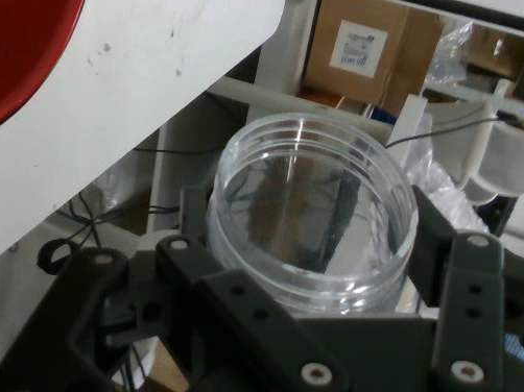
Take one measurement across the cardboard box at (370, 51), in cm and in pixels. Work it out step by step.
True span ≈ 23.7 cm
Opposite edges: (315, 36), (427, 67)
Span in pixels = √((427 - 315)² + (67 - 36)²) = 116 px
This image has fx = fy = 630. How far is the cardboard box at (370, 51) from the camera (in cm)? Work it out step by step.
Depth = focal length × true span / span in pixels = 630 × 23.7 / 116 = 128.7 cm
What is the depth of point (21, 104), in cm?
26.4
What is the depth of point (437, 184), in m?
1.987
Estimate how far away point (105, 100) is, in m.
0.453
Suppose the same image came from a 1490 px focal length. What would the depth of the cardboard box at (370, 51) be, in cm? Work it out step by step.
Depth = focal length × true span / span in pixels = 1490 × 23.7 / 116 = 304.4 cm
